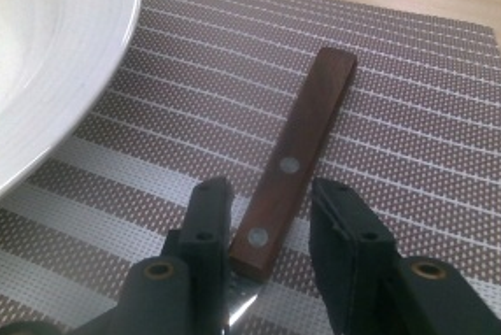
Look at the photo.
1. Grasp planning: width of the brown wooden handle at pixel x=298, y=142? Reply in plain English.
Close to 12 mm.
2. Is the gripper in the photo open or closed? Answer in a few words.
The gripper is open.
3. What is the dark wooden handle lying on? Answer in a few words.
A striped woven mat.
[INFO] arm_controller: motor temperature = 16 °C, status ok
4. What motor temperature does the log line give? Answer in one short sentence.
The motor temperature is 16 °C.
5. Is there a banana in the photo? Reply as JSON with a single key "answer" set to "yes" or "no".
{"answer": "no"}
